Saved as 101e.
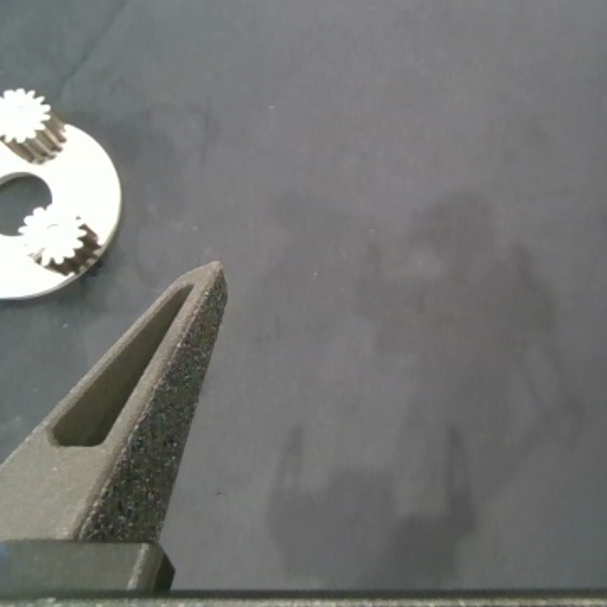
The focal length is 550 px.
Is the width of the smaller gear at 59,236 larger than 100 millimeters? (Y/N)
N
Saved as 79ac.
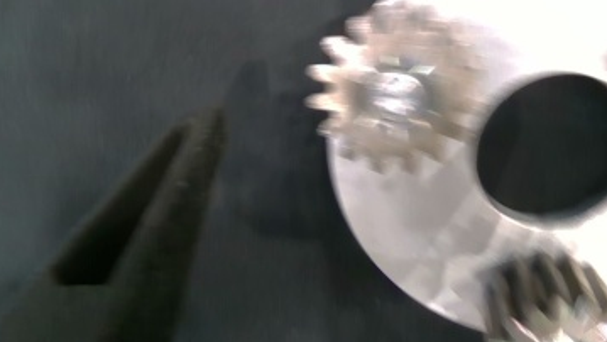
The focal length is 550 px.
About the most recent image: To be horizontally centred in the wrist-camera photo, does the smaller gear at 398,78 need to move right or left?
Left
